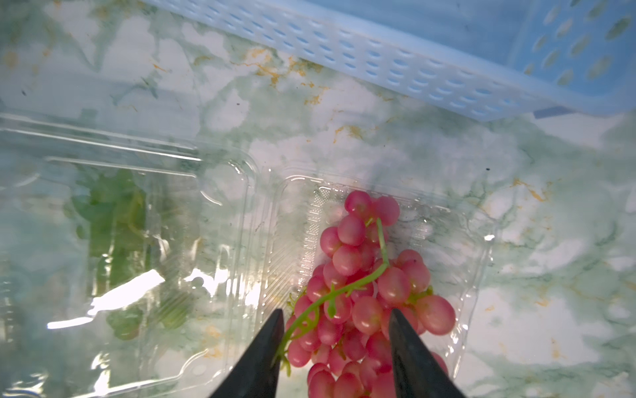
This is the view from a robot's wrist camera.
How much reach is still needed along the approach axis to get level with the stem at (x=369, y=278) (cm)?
about 3.4 cm

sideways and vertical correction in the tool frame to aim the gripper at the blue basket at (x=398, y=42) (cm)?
right by 2.8 cm, up by 10.0 cm

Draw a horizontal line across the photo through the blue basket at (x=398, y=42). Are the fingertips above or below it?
below

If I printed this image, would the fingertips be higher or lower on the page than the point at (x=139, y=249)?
lower

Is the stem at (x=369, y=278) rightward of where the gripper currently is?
yes

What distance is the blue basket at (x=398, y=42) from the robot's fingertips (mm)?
about 114 mm

